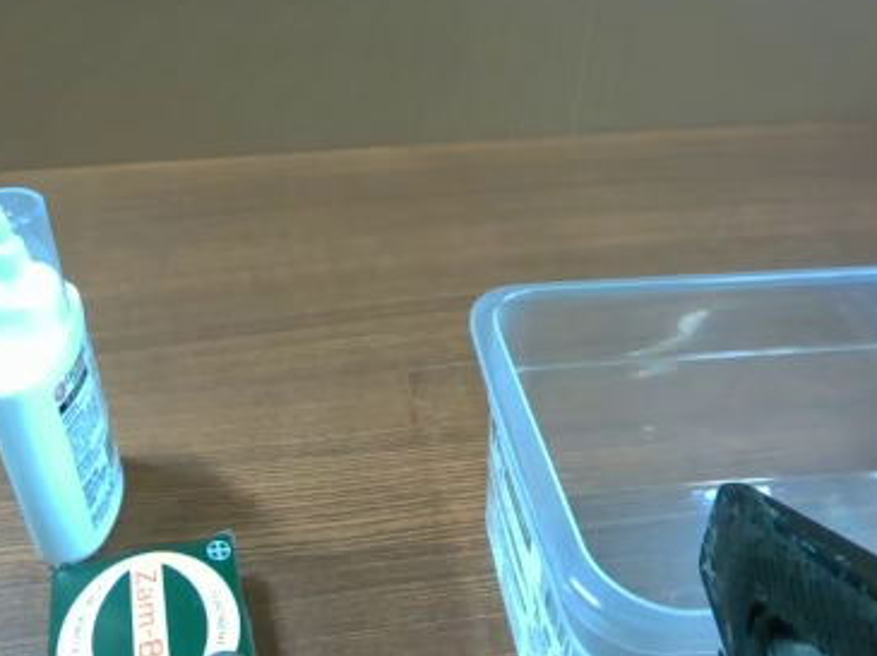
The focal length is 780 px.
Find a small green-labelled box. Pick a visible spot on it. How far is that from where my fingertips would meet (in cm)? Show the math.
Where the fingertips would meet: at (327, 523), depth ≈ 9.5 cm
Small green-labelled box: at (147, 616), depth ≈ 24.1 cm
Forward = object depth − fingertip depth = 24.1 − 9.5 = 14.6 cm
Right of the fingertips ≈ -5.7 cm
Down from the fingertips ≈ 8.1 cm
Total distance = √(forward² + right² + down²) = √(14.6² + (-5.7)² + 8.1²) = 17.6 cm
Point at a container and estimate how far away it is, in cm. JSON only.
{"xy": [820, 385], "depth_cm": 30.2}
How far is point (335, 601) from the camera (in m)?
0.277
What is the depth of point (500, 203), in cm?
53.8
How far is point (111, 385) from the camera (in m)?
0.384
